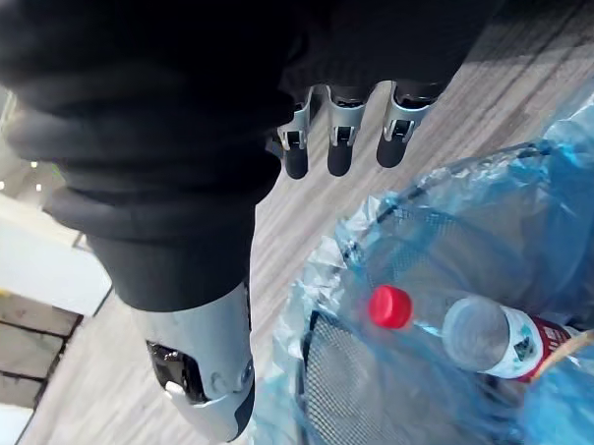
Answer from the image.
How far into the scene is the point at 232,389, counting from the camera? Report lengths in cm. 8.7cm
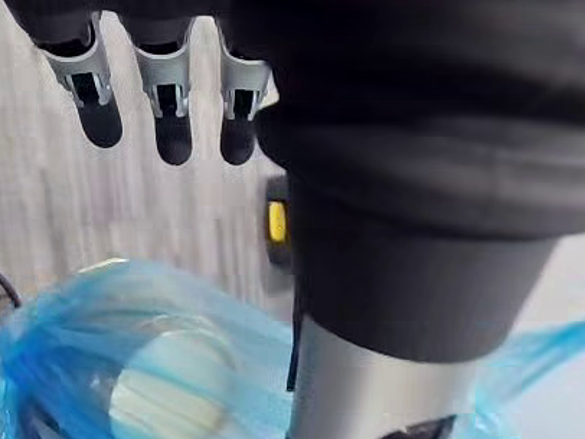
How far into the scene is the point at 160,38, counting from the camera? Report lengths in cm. 12.9cm
